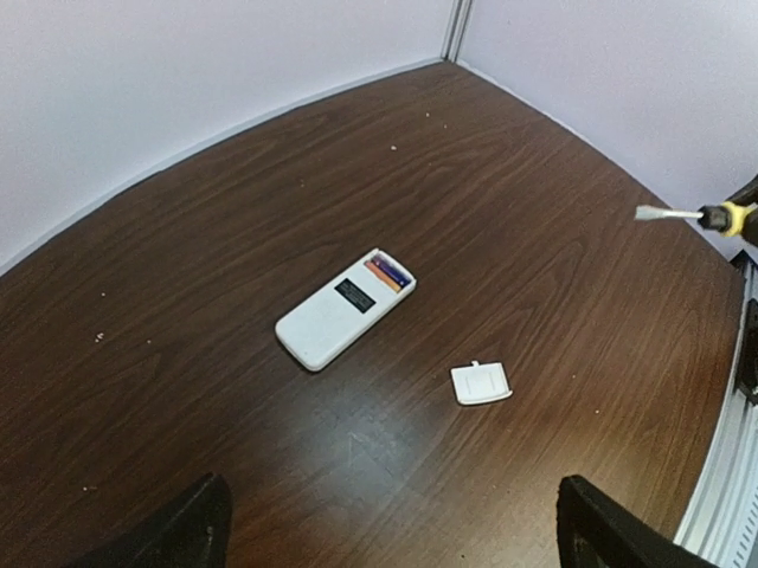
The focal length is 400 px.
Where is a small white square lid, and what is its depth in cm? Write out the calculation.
Pixel: (481, 383)
Opposite edges: (475, 360), (486, 403)
Size in the image = √((486 − 475)² + (403 − 360)²) = 44 px
Real size ≈ 4.0 cm
Depth = focal length × real size ÷ size in the image = 400 × 4.0 ÷ 44 = 36.4 cm
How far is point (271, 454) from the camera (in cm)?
28.3
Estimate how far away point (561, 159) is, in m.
0.559
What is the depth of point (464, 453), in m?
0.304
